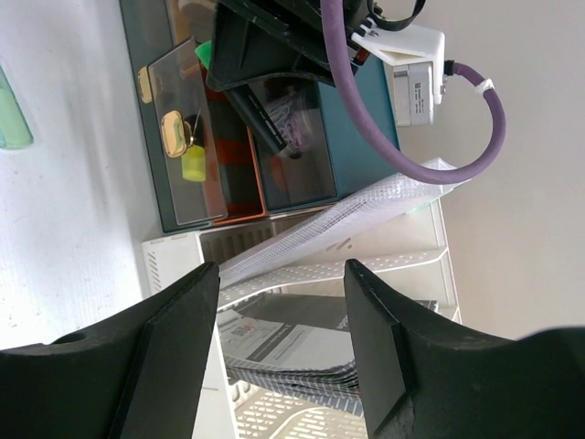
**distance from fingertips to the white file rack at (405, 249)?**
0.376 meters.

